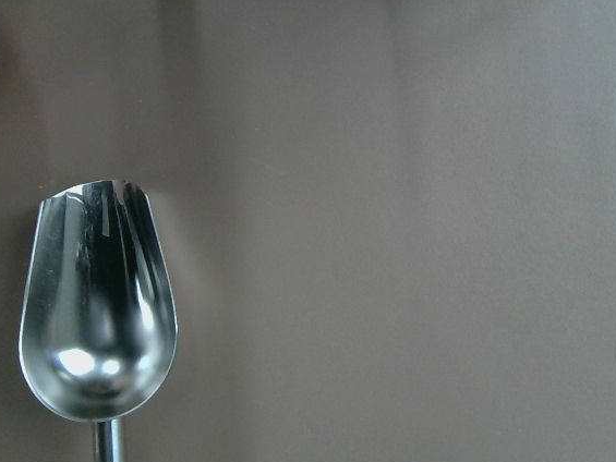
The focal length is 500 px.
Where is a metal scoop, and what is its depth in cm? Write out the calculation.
Position in the image: (98, 326)
Opposite edges: (87, 421), (118, 181)
Apparent size = √((118 - 87)² + (421 - 181)²) = 242 px
Real size ≈ 14.6 cm
Depth = focal length · real size / apparent size = 500 · 14.6 / 242 = 30.2 cm
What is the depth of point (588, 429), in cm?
33.5
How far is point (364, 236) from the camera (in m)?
0.33
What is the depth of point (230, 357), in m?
0.34
